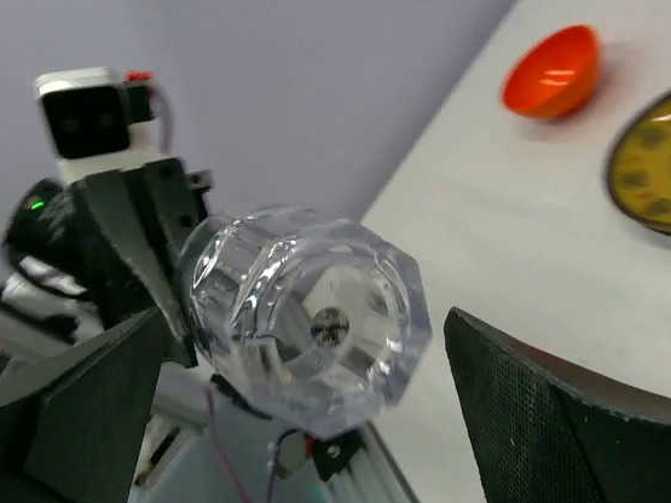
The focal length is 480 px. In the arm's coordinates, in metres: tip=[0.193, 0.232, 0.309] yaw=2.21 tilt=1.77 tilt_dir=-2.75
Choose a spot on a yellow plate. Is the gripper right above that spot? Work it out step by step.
Yellow plate: at (643, 174)
Where the gripper would land: below the picture
Gap right in the picture ≈ 0.131 m
Gap up in the picture ≈ 0.250 m
Picture right, in the arm's axes = (cos(yaw), sin(yaw)) = (cos(2.21), sin(2.21)) = (-0.597, 0.803)
Picture up, in the arm's axes = (-sin(yaw), cos(yaw)) = (-0.803, -0.597)
Move = gap right × picture right + gap up × picture up = 0.131 × (-0.597, 0.803) + 0.250 × (-0.803, -0.597) = (-0.279, -0.044) m
Target = tip + move = (0.193, 0.232) + (-0.279, -0.044) = (-0.086, 0.188) m
Length of the move = √((-0.279)² + (-0.044)²) = 0.282 m
Lined up (within 0.02 m)? 0.282 ≥ 0.02, so no
